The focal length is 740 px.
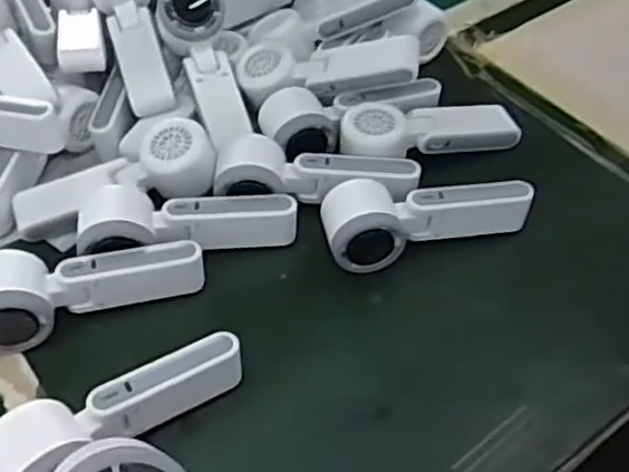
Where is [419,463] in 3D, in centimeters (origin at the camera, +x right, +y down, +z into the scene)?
(6.8, 14.6, 47.4)

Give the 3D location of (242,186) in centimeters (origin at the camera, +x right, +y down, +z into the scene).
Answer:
(-5.8, -3.9, 60.1)

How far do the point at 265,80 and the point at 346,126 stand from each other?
87mm

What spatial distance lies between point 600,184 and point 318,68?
0.27m

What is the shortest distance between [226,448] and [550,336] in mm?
249

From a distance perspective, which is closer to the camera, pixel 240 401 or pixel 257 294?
pixel 240 401

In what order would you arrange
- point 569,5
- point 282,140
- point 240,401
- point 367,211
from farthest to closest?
point 569,5 > point 282,140 > point 367,211 > point 240,401

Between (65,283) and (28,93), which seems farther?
(28,93)

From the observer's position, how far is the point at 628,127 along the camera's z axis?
0.70 m

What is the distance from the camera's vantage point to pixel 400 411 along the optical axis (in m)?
0.50

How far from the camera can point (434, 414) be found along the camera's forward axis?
498 mm

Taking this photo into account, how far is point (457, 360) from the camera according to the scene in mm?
517

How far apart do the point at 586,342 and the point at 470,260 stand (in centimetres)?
10.6

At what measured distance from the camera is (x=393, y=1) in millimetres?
705

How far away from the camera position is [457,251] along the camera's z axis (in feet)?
1.94

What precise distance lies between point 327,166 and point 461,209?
11.4 centimetres

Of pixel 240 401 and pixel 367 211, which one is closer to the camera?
pixel 240 401

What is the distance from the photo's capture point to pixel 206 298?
581 mm

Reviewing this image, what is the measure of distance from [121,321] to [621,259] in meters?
0.40

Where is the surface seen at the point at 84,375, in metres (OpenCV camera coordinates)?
(-0.165, 0.100, 0.538)

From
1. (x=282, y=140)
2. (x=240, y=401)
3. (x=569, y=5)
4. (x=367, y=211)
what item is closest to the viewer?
(x=240, y=401)

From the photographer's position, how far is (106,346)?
554 millimetres

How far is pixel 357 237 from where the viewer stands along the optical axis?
0.56 m
